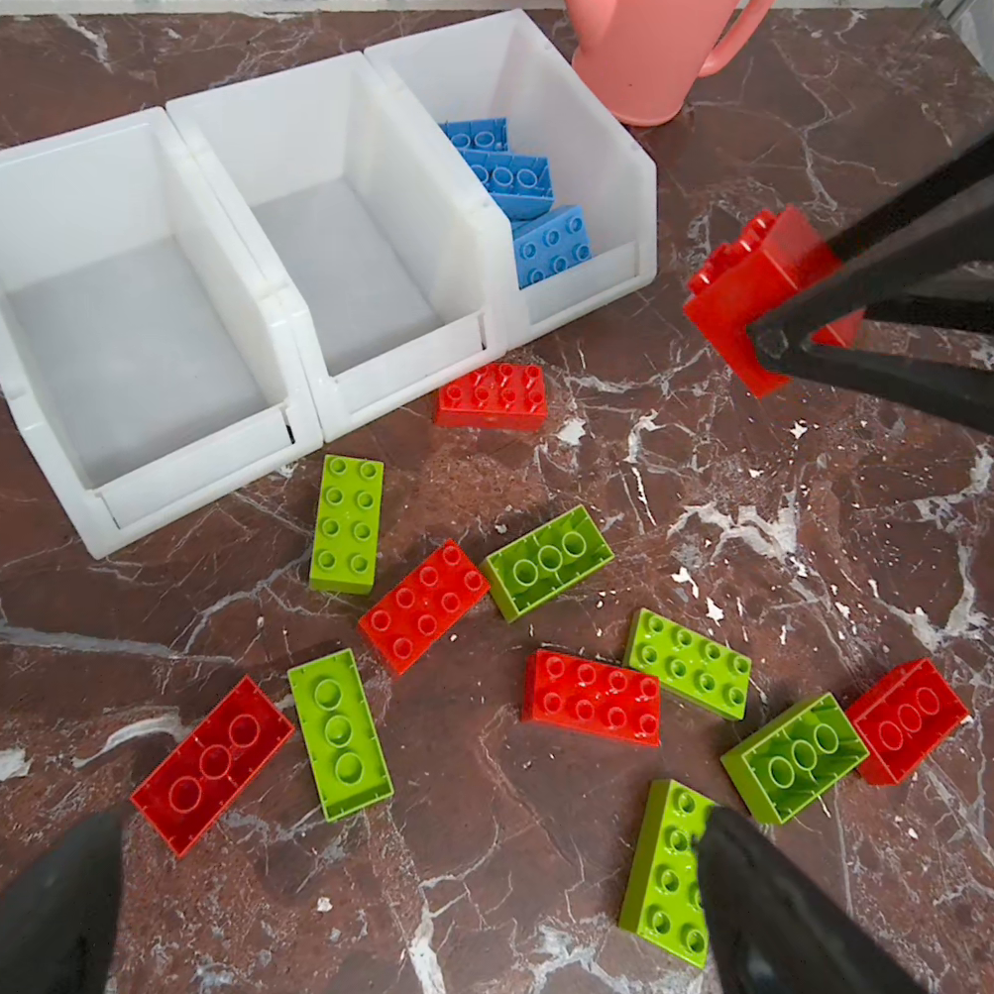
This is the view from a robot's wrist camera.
**Question:** Is the x-value of the small red lego at (912, 710) larger than that of the blue lego at (548, 247) in the image?
**Answer:** Yes.

**Question:** If the gripper must move toward the blue lego at (548, 247), should it shift left or right in this view?
**Answer:** Right.

**Question:** From the camera's view, if a tape measure were pulled out from the gripper to reach the small red lego at (912, 710), which way would it extend, left or right?
**Answer:** Right.

**Question:** If you convert top-origin pixel y to y-up coordinates using y' = height - y, which has the smaller y', the blue lego at (548, 247) or the small red lego at (912, 710)?
**Answer:** The small red lego.

